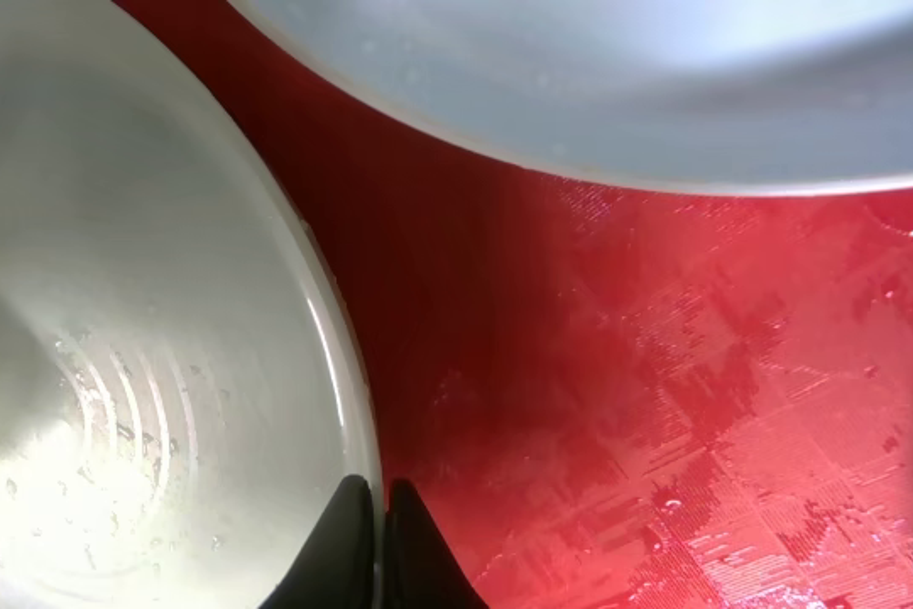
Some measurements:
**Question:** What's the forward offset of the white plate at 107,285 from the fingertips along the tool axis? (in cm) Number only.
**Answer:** 3.3

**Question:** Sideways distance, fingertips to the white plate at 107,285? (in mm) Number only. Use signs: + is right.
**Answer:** -56

